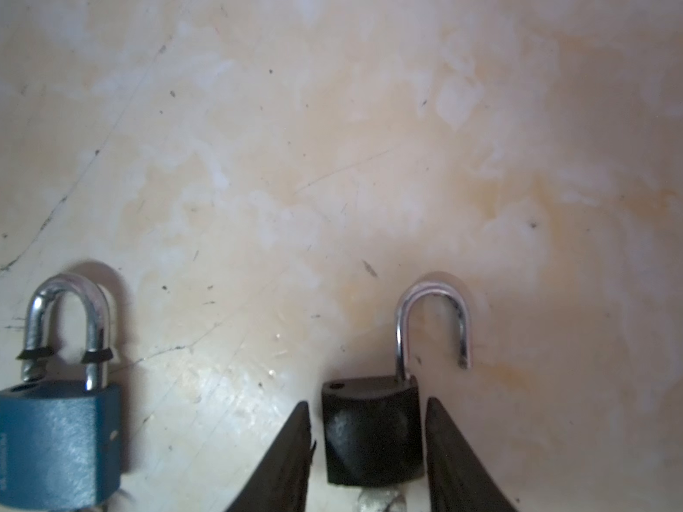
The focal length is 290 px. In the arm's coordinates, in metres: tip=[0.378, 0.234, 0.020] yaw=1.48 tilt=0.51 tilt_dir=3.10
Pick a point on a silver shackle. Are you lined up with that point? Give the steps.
Silver shackle: at (424, 288)
Where the gripper would land: (360, 421)
Offset right in the picture ≈ 0.023 m
Offset up in the picture ≈ 0.039 m
Picture right, in the arm's axes = (cos(yaw), sin(yaw)) = (cos(1.48), sin(1.48)) = (0.091, 0.996)
Picture up, in the arm's axes = (-sin(yaw), cos(yaw)) = (-0.996, 0.091)
Move = offset right × picture right + offset up × picture up = 0.023 × (0.091, 0.996) + 0.039 × (-0.996, 0.091) = (-0.037, 0.026) m
Target = tip + move = (0.378, 0.234) + (-0.037, 0.026) = (0.341, 0.260) m
Length of the move = √((-0.037)² + 0.026²) = 0.045 m
Lined up (within 0.02 m)? 0.045 ≥ 0.02, so no
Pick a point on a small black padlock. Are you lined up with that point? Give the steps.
Small black padlock: at (369, 407)
Where the gripper would land: (360, 421)
Offset right in the picture ≈ 0.003 m
Offset up in the picture ≈ 0.007 m
Picture right, in the arm's axes = (cos(yaw), sin(yaw)) = (cos(1.48), sin(1.48)) = (0.091, 0.996)
Picture up, in the arm's axes = (-sin(yaw), cos(yaw)) = (-0.996, 0.091)
Move = offset right × picture right + offset up × picture up = 0.003 × (0.091, 0.996) + 0.007 × (-0.996, 0.091) = (-0.007, 0.004) m
Target = tip + move = (0.378, 0.234) + (-0.007, 0.004) = (0.371, 0.238) m
Length of the move = √((-0.007)² + 0.004²) = 0.008 m
Lined up (within 0.02 m)? 0.008 < 0.02, so yes
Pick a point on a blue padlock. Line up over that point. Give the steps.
Blue padlock: at (59, 418)
Where the gripper would land: (360, 421)
Offset right in the picture ≈ -0.097 m
Offset up in the picture ≈ 0.002 m
Picture right, in the arm's axes = (cos(yaw), sin(yaw)) = (cos(1.48), sin(1.48)) = (0.091, 0.996)
Picture up, in the arm's axes = (-sin(yaw), cos(yaw)) = (-0.996, 0.091)
Move = offset right × picture right + offset up × picture up = -0.097 × (0.091, 0.996) + 0.002 × (-0.996, 0.091) = (-0.011, -0.096) m
Target = tip + move = (0.378, 0.234) + (-0.011, -0.096) = (0.367, 0.138) m
Length of the move = √((-0.011)² + (-0.096)²) = 0.097 m
Lined up before moving (within 0.02 m)? 0.097 ≥ 0.02, so no
